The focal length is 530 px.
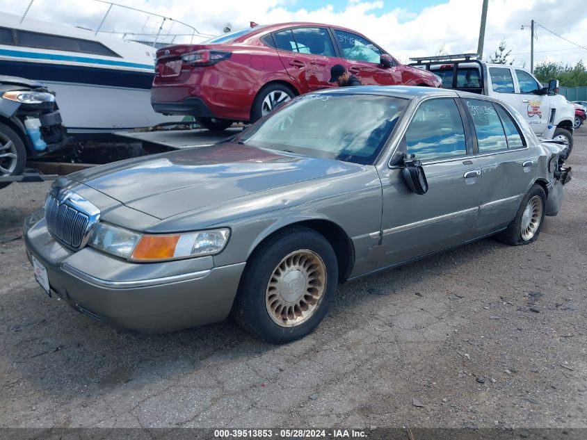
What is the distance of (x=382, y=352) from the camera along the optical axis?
3218mm

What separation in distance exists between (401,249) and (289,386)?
1.44 m

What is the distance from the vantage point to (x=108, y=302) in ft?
8.55

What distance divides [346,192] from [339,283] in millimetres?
765

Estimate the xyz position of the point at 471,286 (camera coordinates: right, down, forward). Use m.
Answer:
(1.46, 0.55, 4.30)

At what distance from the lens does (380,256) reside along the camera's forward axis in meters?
3.67

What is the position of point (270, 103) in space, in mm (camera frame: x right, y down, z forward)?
(-308, -1545, 6953)

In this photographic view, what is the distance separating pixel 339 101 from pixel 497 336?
2121mm

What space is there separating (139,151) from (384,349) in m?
4.79

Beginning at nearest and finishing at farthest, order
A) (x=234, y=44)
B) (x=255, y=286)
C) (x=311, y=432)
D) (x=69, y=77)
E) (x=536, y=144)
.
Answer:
1. (x=311, y=432)
2. (x=255, y=286)
3. (x=536, y=144)
4. (x=234, y=44)
5. (x=69, y=77)

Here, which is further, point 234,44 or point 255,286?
point 234,44

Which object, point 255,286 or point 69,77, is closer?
point 255,286

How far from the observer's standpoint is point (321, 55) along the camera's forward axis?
761 cm

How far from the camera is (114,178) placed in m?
3.30

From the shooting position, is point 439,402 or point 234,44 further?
point 234,44

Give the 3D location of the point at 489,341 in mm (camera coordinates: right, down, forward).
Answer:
(1261, 784, 3388)

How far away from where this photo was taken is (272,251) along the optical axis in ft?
9.81

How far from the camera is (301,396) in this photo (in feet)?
9.04

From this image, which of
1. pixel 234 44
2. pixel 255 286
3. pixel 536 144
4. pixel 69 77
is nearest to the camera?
pixel 255 286

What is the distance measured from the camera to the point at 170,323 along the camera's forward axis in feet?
9.09

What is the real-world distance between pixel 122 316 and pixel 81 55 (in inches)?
297

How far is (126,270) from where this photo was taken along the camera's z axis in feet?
8.60

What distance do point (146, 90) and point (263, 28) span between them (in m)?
3.58
